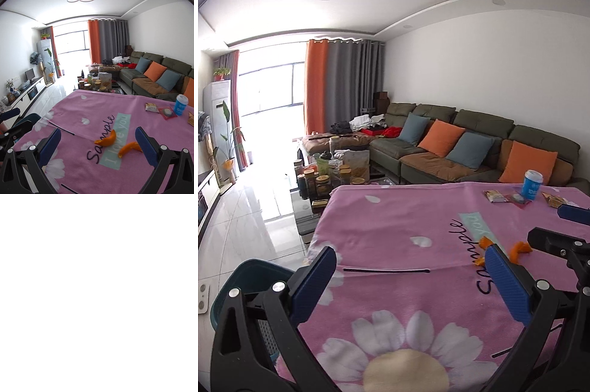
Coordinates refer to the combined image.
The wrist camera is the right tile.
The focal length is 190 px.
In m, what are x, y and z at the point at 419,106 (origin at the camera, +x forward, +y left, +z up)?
(2.489, -0.355, 1.321)

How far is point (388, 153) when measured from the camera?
2.128 meters

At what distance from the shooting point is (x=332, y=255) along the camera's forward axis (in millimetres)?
104

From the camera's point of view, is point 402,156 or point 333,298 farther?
point 402,156

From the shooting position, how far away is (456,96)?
6.944ft

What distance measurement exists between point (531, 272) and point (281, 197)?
2.326 metres

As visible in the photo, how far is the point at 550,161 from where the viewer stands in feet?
3.477

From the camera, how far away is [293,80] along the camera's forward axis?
3.395 meters

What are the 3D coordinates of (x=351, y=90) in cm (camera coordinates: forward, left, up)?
(327.2, 90.3, 213.4)

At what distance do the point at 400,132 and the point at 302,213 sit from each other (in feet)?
6.587

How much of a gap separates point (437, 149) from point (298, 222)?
159.2cm

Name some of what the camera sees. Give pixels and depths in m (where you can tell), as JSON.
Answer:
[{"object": "dark teal bin", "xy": [248, 280]}, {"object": "peels", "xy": [519, 248], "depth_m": 0.269}]

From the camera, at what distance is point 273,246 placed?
126.4cm

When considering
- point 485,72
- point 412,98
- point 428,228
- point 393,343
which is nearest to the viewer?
point 393,343

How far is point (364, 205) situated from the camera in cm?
40.1

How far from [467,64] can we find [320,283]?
103.64 inches

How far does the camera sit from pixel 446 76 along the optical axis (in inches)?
84.29
